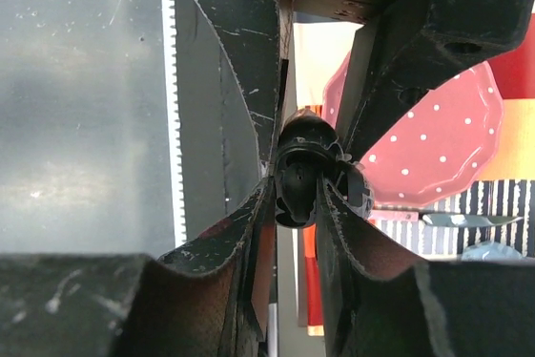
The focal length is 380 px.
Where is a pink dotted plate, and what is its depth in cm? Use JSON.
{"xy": [431, 156], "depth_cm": 42.3}
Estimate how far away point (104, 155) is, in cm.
46.4
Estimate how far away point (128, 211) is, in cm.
47.4
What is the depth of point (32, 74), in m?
0.45
